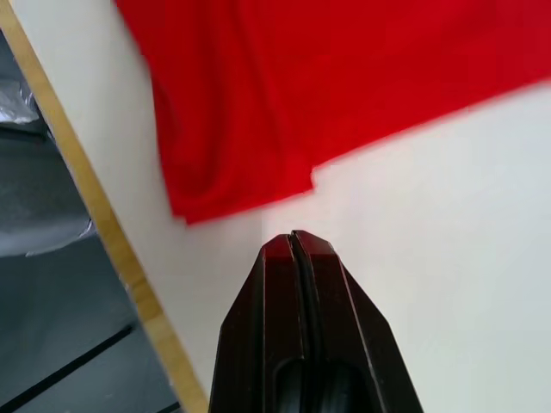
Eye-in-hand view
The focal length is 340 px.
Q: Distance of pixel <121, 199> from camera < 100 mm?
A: no
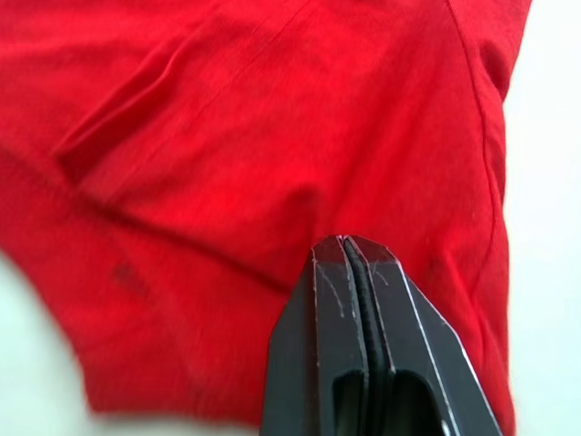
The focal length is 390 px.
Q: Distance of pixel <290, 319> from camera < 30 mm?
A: no
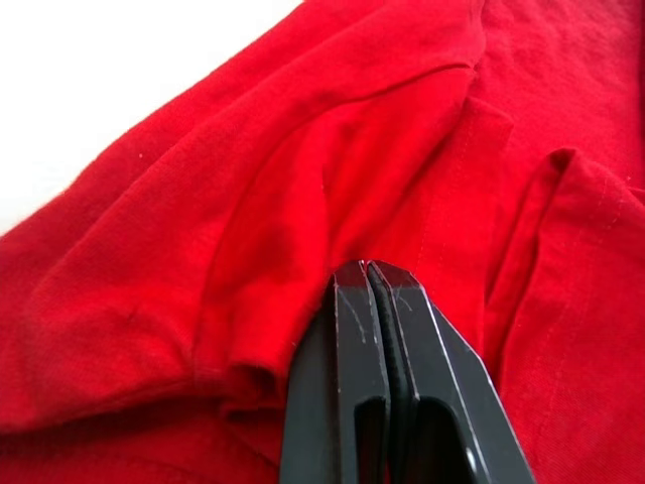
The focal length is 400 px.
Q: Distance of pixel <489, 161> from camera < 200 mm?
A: yes
